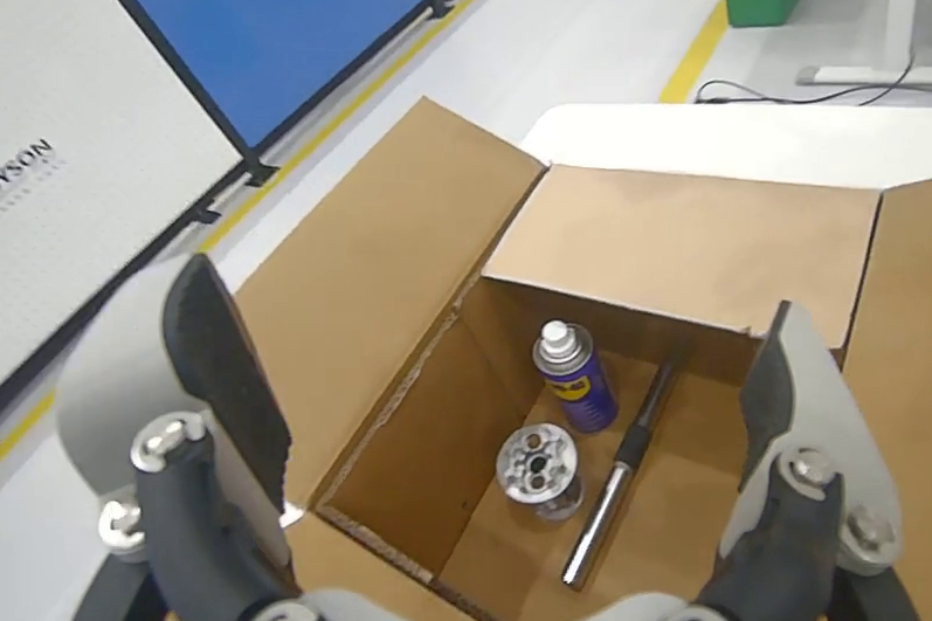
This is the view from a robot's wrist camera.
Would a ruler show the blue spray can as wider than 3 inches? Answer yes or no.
no
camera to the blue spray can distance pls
roughly 15.7 inches
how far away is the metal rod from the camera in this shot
roughly 16.1 inches
